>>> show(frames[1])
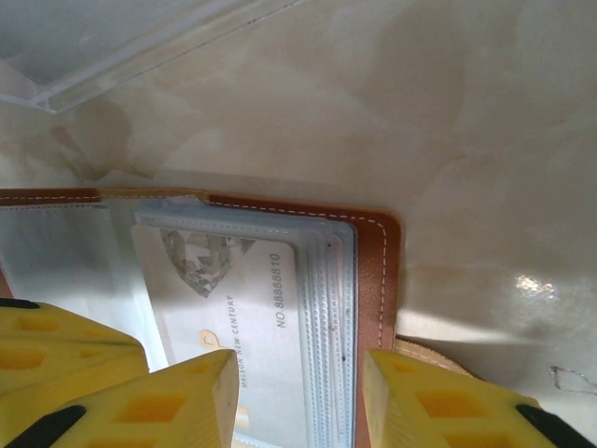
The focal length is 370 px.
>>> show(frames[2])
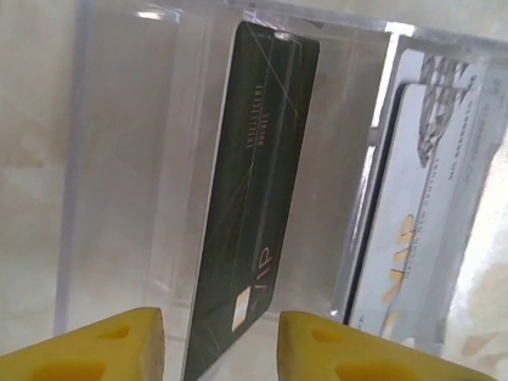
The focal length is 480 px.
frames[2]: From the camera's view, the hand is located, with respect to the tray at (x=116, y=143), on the right.
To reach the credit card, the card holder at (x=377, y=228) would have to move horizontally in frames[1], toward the left.
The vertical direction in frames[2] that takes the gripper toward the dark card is up.
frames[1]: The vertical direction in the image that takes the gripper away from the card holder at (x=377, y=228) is down.
